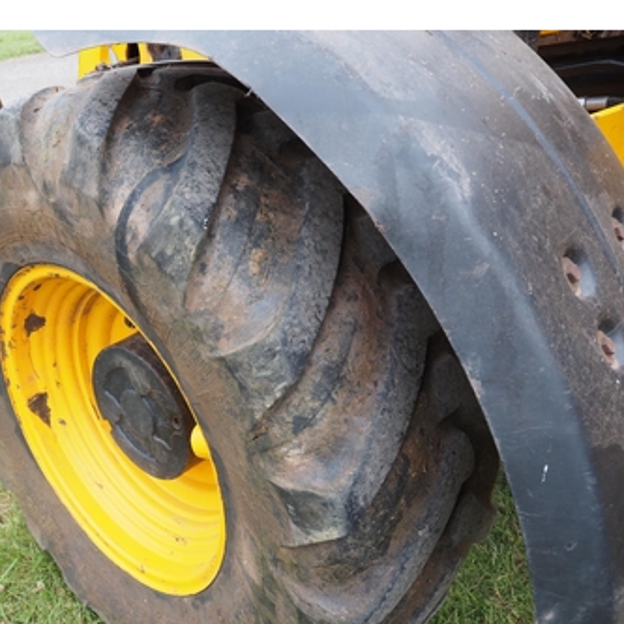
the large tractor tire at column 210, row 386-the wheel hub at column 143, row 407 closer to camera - The large tractor tire.
